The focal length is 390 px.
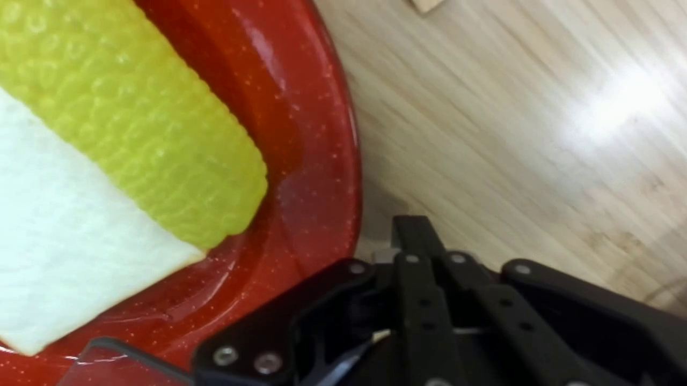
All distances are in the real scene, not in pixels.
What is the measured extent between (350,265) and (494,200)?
0.286 ft

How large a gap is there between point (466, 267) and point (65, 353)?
0.20 metres

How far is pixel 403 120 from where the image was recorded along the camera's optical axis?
6.17 inches

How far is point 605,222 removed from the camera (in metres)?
0.18

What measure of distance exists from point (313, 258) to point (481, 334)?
0.09m

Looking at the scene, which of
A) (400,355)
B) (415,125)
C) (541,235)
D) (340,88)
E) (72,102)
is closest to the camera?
(400,355)

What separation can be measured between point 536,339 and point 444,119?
95mm

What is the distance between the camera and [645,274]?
0.645 feet

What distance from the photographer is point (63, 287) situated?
0.16 metres

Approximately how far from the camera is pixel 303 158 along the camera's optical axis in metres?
0.15

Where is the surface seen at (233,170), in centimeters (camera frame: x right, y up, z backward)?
(-3.7, 0.8, -13.2)

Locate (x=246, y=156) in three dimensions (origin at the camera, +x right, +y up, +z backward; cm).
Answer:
(-3.4, 1.3, -13.5)

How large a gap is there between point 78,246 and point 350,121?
0.12 metres

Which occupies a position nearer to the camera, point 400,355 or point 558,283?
point 400,355

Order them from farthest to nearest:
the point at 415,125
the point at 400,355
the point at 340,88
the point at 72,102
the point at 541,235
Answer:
the point at 541,235
the point at 415,125
the point at 340,88
the point at 72,102
the point at 400,355

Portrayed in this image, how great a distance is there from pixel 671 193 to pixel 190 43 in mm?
208

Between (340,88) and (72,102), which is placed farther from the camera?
(340,88)

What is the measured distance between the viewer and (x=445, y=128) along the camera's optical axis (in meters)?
0.16

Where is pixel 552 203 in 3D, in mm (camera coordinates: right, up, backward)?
(93, -4, -176)

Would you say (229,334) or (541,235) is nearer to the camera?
(229,334)

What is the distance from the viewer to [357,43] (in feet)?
0.47

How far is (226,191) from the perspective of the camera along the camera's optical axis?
0.13 meters

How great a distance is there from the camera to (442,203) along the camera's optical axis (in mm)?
175
